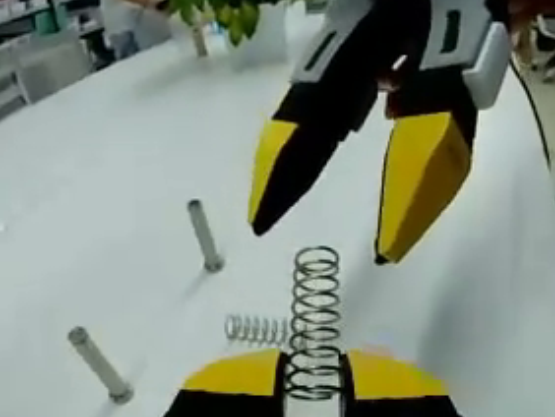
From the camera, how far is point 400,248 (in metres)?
0.124

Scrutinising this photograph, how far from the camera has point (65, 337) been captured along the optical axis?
10.85 inches

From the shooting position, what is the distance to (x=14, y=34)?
4.214 meters

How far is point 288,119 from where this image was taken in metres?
0.178

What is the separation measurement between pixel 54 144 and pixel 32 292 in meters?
0.433

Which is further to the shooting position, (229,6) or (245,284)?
(229,6)

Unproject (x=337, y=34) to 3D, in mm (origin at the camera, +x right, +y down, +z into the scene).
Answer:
(28, -83, 185)

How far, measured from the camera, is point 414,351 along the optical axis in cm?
22.0

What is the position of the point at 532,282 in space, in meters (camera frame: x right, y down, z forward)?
(0.166, 0.053, 0.235)

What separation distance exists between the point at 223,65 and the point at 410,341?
80.1cm

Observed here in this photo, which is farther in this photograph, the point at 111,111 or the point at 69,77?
the point at 69,77

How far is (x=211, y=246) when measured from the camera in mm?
310

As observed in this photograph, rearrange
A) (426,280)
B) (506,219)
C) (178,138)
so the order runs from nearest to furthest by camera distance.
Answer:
1. (426,280)
2. (506,219)
3. (178,138)

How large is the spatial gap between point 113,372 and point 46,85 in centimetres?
275.0

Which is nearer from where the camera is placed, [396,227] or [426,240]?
[396,227]

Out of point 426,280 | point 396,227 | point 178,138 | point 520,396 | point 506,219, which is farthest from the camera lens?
point 178,138

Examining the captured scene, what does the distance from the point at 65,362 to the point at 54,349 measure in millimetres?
21

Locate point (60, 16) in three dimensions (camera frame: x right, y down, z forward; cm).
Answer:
(-219.6, -179.1, 337.4)

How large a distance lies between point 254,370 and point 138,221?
1.084 ft

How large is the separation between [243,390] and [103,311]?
0.247 m

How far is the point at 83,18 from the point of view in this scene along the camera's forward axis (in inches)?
190.22

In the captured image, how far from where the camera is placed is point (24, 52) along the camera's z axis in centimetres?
227.3

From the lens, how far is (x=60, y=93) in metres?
1.080
